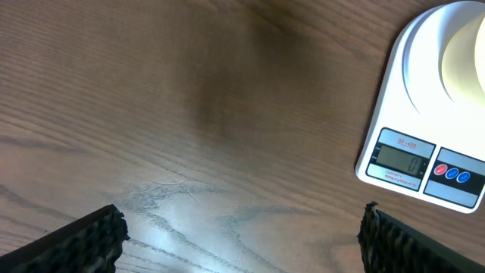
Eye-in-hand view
Query: how far are the fingertips from the scale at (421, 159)? Reply in plain English.
Result: Around 25.8 cm, I'd say.
